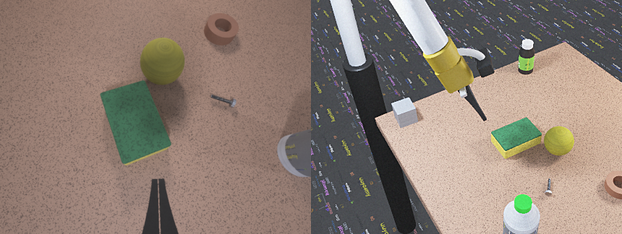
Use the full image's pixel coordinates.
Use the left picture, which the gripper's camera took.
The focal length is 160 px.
Operator: what is distance of the bolt at x=230, y=102 to the camera
A) 54.6 centimeters
B) 26.2 centimeters
C) 236.5 centimeters
D) 113.6 centimeters
Robot: B
Operator: how far is it the bolt at x=230, y=102 to the sponge at x=135, y=122
A) 15.7 centimeters
B) 9.6 centimeters
Robot: A
Operator: Pixel x=235, y=120 nearer to the lens than pixel x=193, y=194?
A) Yes
B) No
Robot: B
